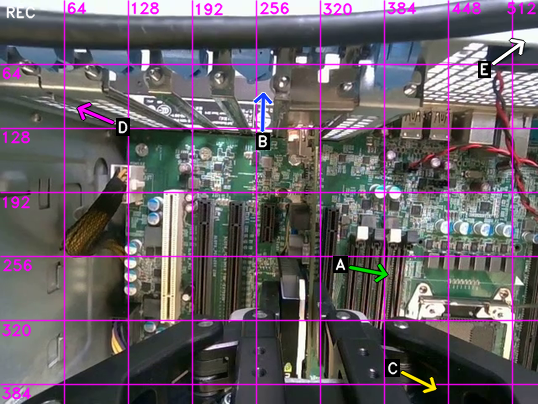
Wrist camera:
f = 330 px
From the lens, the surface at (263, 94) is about 4.3 inches away.
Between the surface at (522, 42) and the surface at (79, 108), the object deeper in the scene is the surface at (79, 108).
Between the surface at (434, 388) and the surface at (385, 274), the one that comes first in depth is the surface at (434, 388).
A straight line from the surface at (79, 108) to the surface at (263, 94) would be 3.3 inches long.
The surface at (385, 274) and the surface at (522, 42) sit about 6.9 inches from each other.
